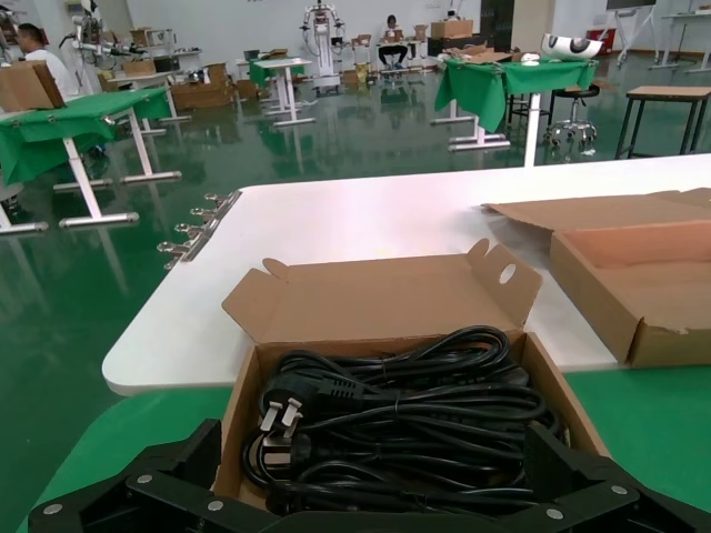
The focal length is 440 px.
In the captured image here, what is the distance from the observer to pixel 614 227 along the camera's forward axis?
1.565 ft

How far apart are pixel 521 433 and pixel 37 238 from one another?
3113 mm

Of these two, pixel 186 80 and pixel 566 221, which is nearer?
pixel 566 221

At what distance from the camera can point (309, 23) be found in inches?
221.59

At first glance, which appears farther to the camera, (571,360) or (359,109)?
(359,109)

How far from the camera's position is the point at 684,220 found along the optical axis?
48.3 cm

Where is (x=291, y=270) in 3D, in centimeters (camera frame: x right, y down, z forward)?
(-7.4, 0.8, 53.3)

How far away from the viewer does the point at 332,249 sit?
1.952 ft

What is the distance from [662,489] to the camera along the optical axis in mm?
276

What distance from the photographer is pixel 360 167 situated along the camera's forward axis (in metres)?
3.23

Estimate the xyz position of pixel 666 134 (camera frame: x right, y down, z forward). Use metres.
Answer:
(2.354, -0.971, 3.234)

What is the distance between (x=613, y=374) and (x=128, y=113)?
340.7 centimetres

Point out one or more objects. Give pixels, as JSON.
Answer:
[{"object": "cords", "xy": [400, 426]}]

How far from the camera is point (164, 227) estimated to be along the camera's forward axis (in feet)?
8.48

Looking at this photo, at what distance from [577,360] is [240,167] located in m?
3.46

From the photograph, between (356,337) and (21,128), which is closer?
(356,337)

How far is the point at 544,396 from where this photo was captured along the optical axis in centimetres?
31.8

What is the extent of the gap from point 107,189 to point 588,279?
3649mm
